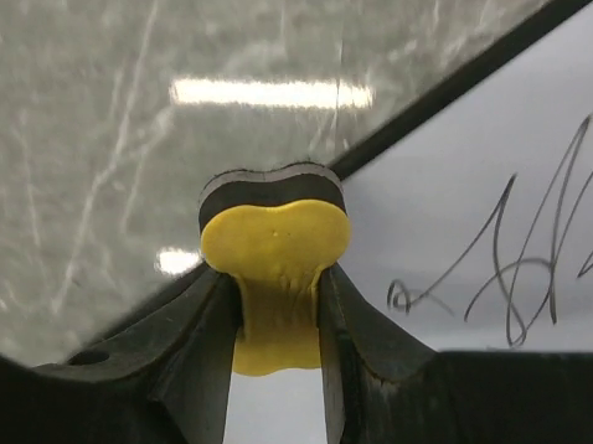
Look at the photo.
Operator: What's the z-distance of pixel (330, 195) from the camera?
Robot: Close to 0.118 m.
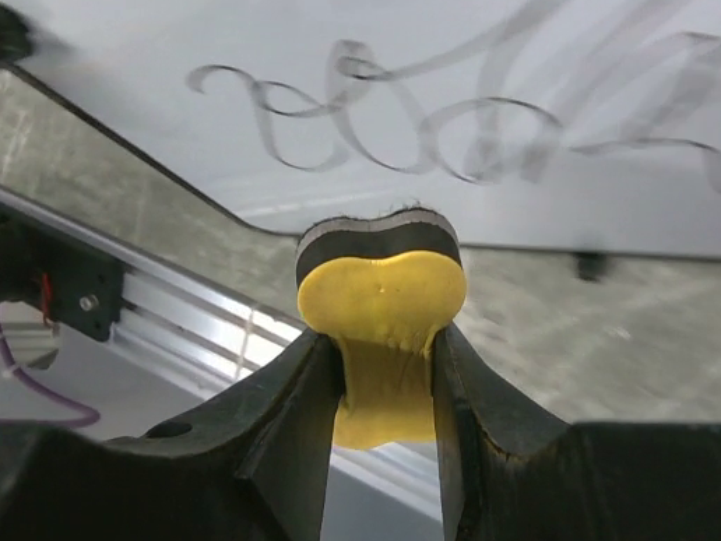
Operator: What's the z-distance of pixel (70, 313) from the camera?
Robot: Close to 0.437 m.
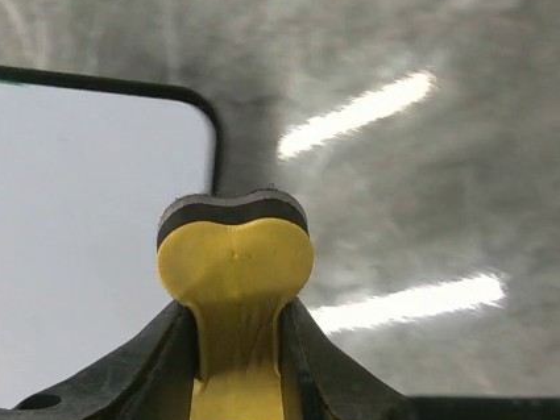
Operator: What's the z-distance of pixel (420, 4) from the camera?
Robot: Close to 0.192 m.
